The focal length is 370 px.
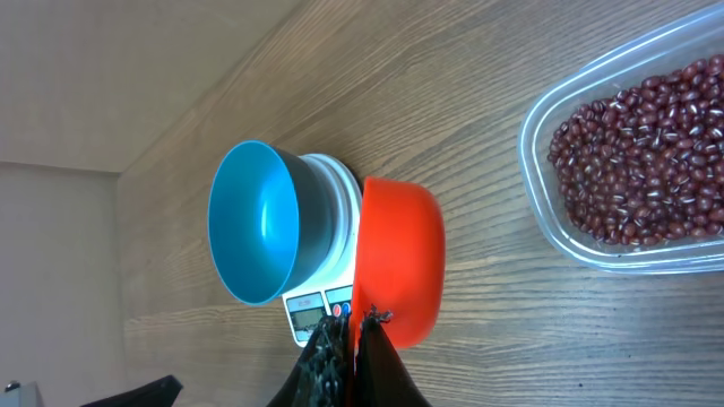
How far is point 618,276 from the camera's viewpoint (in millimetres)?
253

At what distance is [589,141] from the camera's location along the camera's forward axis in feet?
0.745

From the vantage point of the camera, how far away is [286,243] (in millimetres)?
436

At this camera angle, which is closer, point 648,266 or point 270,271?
point 648,266

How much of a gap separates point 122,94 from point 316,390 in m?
0.722

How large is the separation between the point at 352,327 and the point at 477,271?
26.0cm

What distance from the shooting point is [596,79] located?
0.207 m

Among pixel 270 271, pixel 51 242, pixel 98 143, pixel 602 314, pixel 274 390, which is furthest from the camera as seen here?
pixel 51 242

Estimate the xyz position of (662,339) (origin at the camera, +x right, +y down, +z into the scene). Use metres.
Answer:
(0.198, 0.090, 0.237)

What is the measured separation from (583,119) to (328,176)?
23.7cm

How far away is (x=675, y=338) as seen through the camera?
0.765 feet

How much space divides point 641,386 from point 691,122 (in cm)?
17.3

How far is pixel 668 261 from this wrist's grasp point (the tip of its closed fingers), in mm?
180

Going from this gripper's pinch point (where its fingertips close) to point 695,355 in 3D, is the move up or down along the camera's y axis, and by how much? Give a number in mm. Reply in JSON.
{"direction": "down", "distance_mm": 61}

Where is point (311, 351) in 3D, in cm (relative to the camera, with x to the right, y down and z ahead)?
(-0.9, 3.0, 7.4)

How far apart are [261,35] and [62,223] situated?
742 mm

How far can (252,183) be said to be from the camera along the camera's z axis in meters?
0.439

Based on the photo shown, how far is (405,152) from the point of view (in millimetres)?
373

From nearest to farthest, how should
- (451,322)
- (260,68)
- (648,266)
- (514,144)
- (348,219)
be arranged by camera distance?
(648,266) → (514,144) → (451,322) → (348,219) → (260,68)

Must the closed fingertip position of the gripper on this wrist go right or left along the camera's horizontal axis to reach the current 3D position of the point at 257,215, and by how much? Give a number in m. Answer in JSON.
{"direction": "left", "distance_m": 0.125}

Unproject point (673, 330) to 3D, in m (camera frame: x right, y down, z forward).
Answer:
(0.202, 0.083, 0.234)

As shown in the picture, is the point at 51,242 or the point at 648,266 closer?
the point at 648,266

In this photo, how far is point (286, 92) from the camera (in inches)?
19.79

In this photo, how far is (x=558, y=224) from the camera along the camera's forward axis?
8.69 inches

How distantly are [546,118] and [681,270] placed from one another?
0.350 ft

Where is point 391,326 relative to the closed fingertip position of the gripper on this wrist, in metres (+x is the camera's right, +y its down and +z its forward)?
(0.009, -0.002, 0.001)
